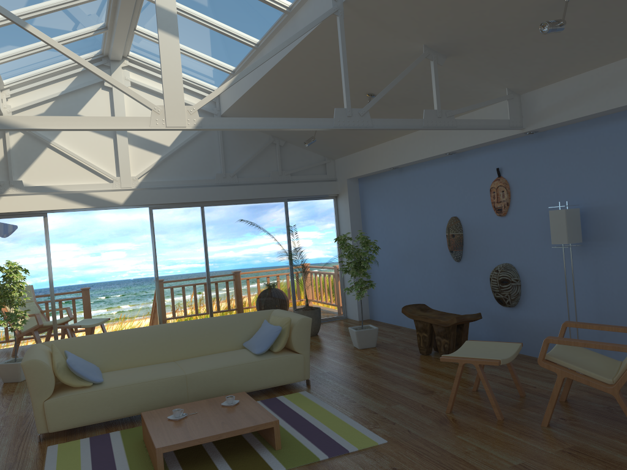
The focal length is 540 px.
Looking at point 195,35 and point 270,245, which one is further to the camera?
point 270,245

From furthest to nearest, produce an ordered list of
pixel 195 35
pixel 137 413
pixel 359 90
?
pixel 195 35, pixel 359 90, pixel 137 413

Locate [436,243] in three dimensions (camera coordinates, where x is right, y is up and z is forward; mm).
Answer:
(1535, -103, 6757)

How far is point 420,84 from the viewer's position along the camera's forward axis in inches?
212

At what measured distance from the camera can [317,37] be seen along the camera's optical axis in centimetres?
500

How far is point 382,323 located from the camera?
26.3 ft

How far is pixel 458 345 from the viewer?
561 centimetres

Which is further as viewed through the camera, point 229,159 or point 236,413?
point 229,159

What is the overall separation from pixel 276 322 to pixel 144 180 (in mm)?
3474

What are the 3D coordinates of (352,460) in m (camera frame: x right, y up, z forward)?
(0.25, -1.41, 3.38)

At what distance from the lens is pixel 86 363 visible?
4.56 meters

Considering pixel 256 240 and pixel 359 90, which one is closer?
pixel 359 90

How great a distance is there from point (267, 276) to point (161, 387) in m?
3.81

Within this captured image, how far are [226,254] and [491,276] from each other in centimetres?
388

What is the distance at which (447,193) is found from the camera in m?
6.48

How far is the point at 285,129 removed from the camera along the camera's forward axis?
4.11m

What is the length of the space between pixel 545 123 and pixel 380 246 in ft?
11.6

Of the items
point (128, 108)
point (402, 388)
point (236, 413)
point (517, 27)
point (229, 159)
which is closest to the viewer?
point (236, 413)

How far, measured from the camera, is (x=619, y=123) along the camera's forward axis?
441 cm

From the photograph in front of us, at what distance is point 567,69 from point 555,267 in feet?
5.90

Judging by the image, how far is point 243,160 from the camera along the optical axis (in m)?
8.13

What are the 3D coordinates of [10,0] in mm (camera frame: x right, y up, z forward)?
(-2698, 2092, 4839)

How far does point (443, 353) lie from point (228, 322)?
2.22 m
